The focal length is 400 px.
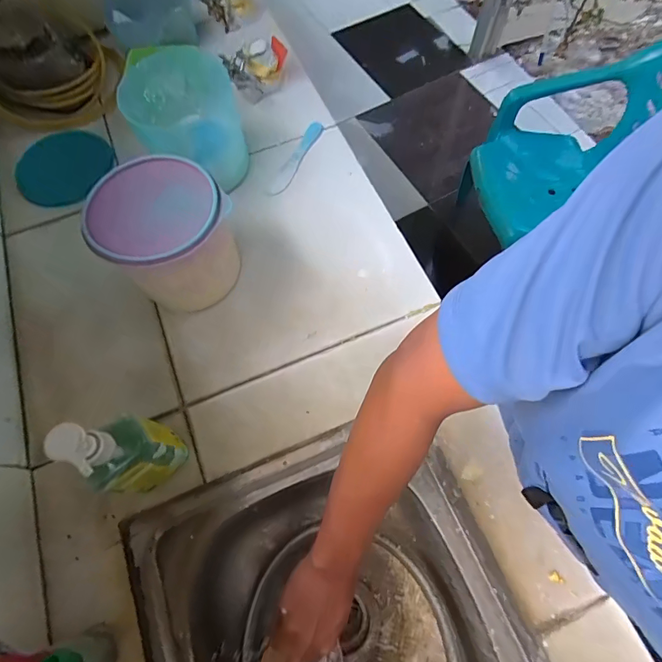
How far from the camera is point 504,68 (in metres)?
2.003

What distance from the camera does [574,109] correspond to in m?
2.096

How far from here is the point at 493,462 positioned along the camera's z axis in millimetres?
506

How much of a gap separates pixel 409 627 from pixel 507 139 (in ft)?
4.482

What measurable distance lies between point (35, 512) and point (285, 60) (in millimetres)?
844

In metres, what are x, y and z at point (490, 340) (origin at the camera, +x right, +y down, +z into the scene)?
(0.095, 0.006, 0.242)

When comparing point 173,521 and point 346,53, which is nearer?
point 173,521

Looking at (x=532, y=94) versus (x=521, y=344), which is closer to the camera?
(x=521, y=344)

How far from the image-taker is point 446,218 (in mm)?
1707

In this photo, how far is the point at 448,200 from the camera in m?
1.666

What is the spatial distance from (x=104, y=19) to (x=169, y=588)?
1.009 metres

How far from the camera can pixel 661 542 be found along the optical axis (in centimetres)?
23.3

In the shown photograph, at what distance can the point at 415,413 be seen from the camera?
29.8 centimetres

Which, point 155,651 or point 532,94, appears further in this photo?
point 532,94

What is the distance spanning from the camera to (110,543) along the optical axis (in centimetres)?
50.1

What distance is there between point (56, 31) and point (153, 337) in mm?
623

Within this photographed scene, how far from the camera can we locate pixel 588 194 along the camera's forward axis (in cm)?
20.3

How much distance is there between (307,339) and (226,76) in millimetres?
518

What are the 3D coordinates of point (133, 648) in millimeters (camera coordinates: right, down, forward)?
(-226, 364, 463)

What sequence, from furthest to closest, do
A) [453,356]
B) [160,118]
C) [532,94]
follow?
[532,94]
[160,118]
[453,356]

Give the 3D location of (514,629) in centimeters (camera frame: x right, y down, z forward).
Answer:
(20.2, 32.8, 44.4)

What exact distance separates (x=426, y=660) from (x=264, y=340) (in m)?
0.476

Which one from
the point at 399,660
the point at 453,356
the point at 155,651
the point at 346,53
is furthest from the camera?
the point at 346,53
